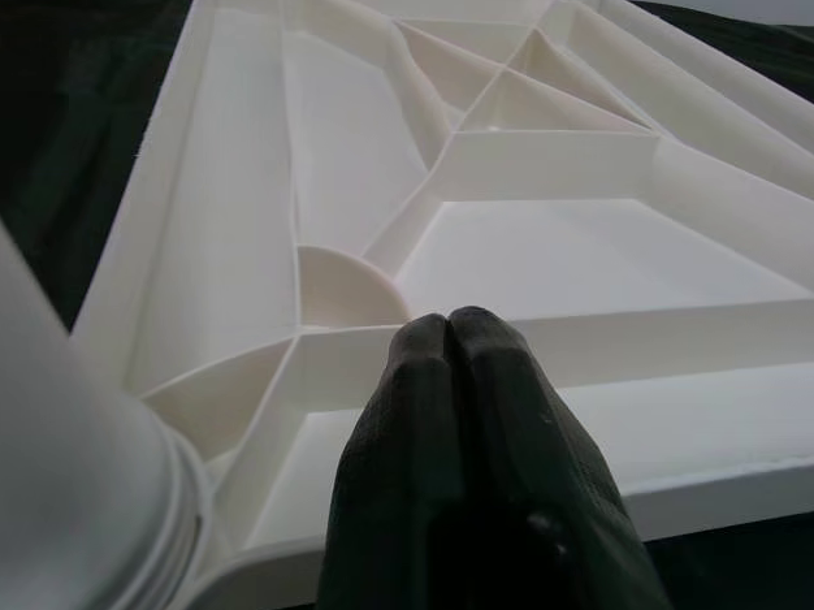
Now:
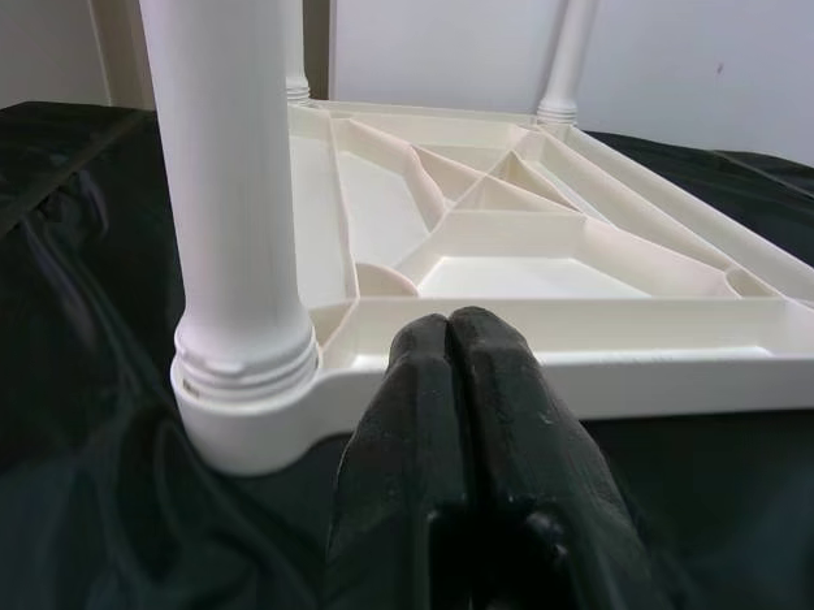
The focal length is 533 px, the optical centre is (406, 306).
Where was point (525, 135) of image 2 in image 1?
[550, 5]
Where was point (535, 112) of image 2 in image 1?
out of view
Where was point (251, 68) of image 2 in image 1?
out of view
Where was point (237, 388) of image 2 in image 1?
out of view
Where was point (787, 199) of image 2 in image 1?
out of view
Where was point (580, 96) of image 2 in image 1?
out of view
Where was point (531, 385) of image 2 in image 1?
on the gripper
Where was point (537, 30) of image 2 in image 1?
out of view
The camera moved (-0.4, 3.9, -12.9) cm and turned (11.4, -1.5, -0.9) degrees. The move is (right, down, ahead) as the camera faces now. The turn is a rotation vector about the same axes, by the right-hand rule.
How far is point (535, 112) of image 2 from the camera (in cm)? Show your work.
Same point in image 1: out of view, so can't triangulate
Depth ≈ 63.5 cm
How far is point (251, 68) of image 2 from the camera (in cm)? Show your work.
Same point in image 1: out of view, so can't triangulate
Depth ≈ 12.4 cm
